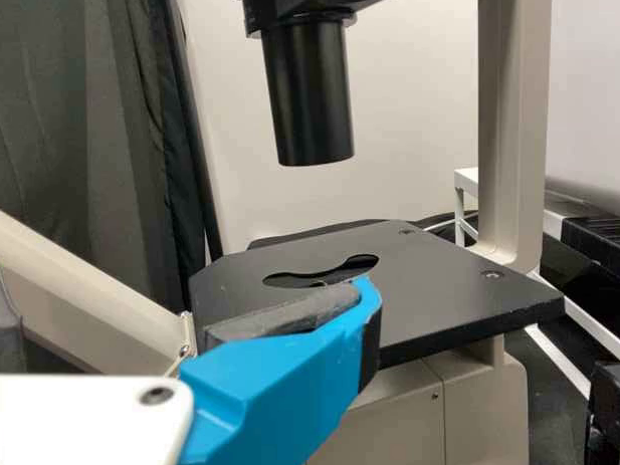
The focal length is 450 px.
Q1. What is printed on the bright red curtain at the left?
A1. The curtain is dark, not bright red

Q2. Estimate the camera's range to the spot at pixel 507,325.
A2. 0.219 metres.

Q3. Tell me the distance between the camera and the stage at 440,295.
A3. 0.241 metres.

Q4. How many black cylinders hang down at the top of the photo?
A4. One

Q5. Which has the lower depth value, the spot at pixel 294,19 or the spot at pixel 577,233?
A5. The spot at pixel 294,19.

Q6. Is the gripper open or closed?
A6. It looks closed

